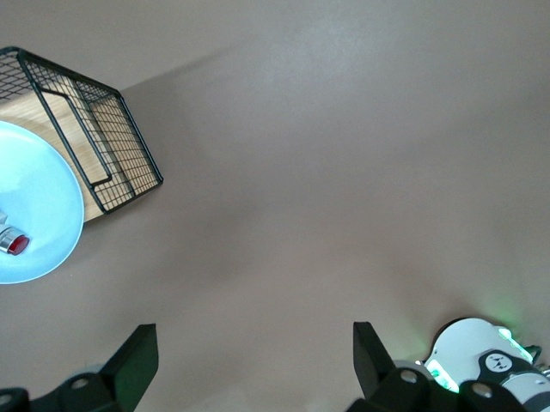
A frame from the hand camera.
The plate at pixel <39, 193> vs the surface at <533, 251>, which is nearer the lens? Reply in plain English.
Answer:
Should be the plate at pixel <39, 193>.
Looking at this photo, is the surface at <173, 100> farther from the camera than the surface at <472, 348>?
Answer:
nope
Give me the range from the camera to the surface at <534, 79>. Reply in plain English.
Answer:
Depth: 0.577 meters.
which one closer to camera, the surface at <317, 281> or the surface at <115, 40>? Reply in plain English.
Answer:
The surface at <115, 40> sits closer.
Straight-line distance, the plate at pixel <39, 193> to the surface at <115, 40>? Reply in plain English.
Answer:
Best guess: 0.267 meters.
